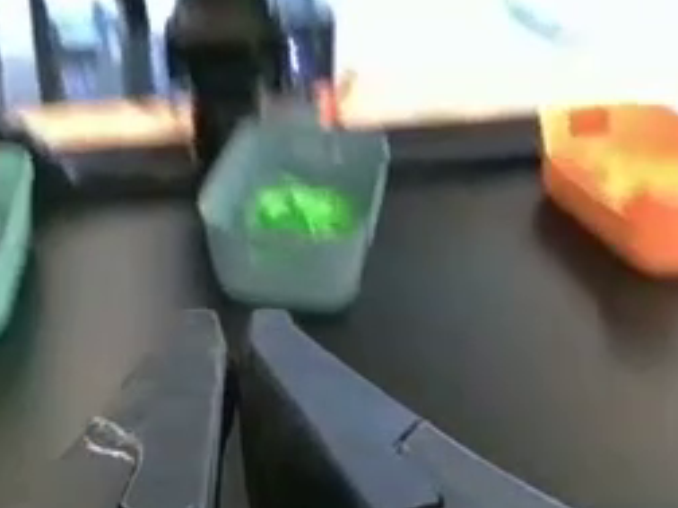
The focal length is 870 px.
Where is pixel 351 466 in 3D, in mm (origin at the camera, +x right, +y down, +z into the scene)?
(1, 16, 69)

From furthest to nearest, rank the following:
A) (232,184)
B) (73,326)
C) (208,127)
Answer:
(208,127)
(232,184)
(73,326)

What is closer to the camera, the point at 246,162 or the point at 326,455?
the point at 326,455

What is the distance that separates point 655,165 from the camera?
2.234 feet

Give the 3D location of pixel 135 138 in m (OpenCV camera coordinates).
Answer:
(-0.170, -0.097, 0.717)

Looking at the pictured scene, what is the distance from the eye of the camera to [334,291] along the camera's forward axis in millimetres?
538

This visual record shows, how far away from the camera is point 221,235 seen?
0.528 m

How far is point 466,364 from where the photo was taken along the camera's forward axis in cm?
51.4

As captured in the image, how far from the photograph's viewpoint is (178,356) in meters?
0.090

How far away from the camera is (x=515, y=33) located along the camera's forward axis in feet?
11.647

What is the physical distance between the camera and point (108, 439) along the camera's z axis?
0.070m

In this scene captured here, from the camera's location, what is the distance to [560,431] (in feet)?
1.549

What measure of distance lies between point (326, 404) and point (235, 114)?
58.3cm

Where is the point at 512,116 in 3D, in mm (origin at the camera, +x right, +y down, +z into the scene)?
(141, -116, 775)

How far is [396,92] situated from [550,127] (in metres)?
0.178

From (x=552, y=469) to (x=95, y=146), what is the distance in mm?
437

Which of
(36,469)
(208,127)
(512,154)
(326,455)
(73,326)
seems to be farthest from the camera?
(512,154)

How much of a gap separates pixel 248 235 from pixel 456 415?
152 millimetres

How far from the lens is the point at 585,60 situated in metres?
3.430

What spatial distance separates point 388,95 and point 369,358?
0.363 metres

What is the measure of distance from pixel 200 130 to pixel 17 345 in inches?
9.13

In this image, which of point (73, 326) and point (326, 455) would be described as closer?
point (326, 455)

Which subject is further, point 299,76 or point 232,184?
point 299,76
